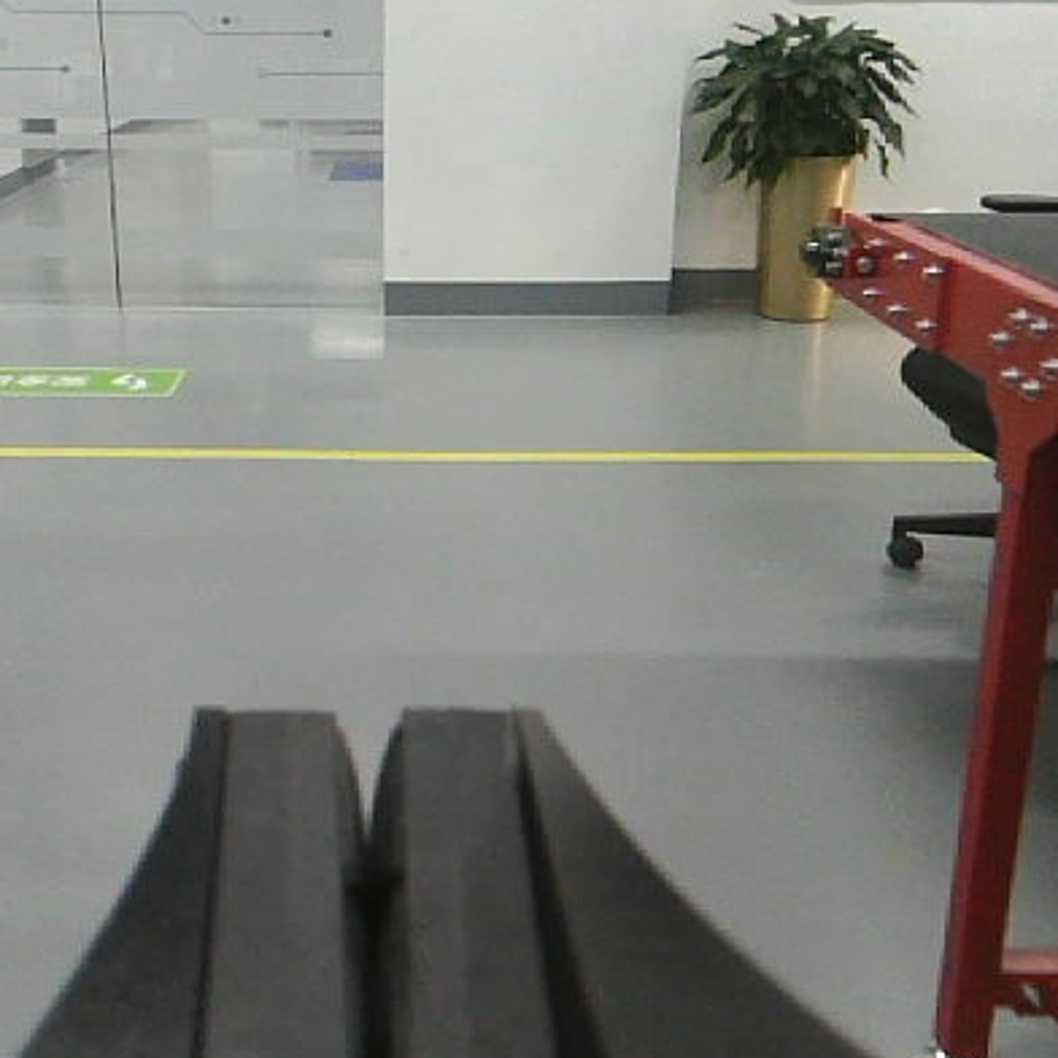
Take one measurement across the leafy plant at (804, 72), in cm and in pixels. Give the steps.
Physical size ≈ 42.9 cm
Edge pixels: (800, 155), (807, 17)
Apparent size = √((807 − 800)² + (155 − 17)²) = 138 px
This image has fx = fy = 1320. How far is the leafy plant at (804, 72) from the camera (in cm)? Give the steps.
Distance = focal length × physical size / apparent size = 1320 × 42.9 / 138 = 410.3 cm
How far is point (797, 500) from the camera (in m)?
2.786
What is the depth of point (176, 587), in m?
2.382
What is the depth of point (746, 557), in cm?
250.2
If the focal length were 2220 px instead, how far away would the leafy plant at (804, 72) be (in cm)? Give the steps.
Distance = focal length × physical size / apparent size = 2220 × 42.9 / 138 = 690.1 cm
